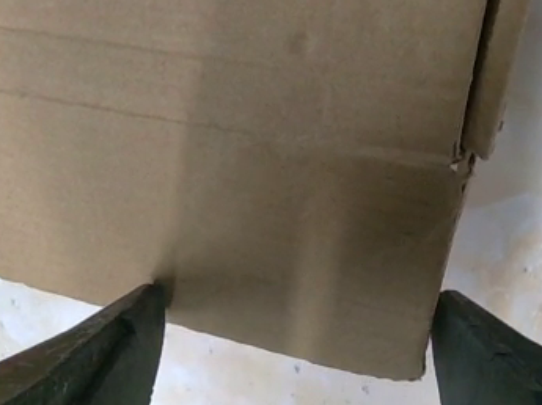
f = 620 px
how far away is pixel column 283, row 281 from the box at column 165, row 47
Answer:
2 inches
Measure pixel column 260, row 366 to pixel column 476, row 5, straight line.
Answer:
6 inches
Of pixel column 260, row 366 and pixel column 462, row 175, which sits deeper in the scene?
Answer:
Pixel column 260, row 366
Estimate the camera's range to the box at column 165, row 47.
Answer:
5 inches
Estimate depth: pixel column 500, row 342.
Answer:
4 inches
